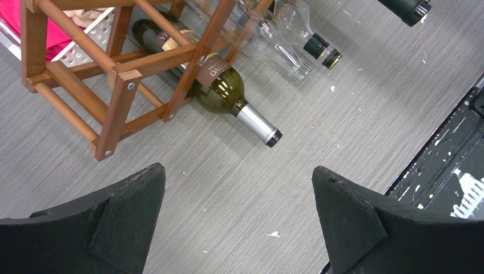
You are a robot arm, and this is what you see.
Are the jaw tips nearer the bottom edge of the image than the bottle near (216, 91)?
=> yes
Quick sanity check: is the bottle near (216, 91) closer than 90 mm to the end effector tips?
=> no
